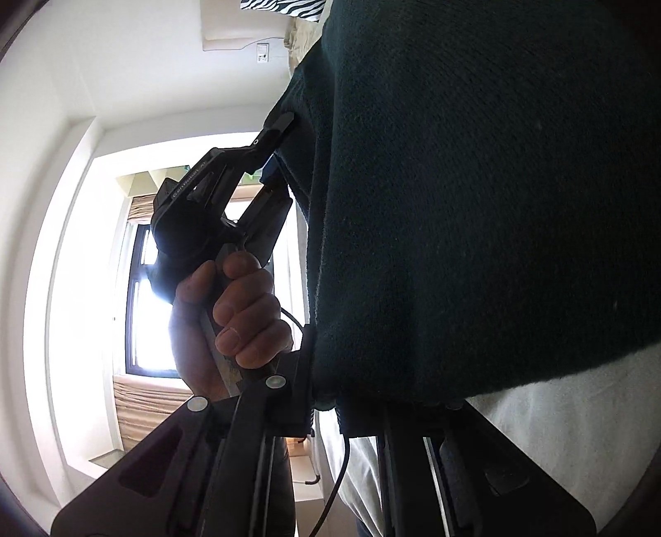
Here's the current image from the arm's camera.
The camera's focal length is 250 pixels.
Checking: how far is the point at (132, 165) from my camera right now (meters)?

1.675 meters.

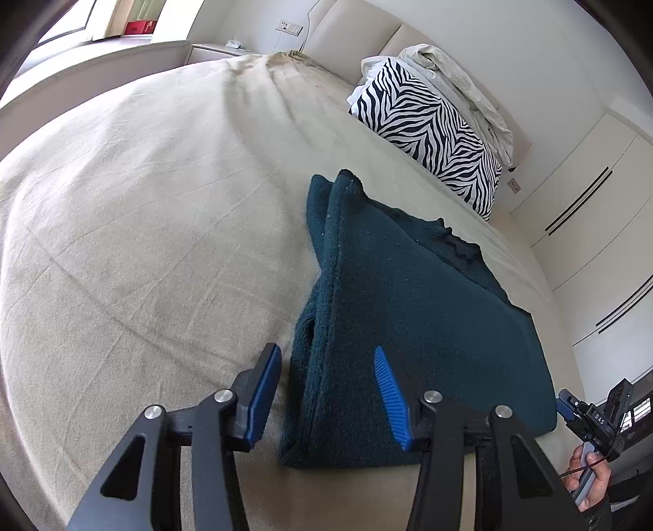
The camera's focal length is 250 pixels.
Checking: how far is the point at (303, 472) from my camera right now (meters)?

0.097 meters.

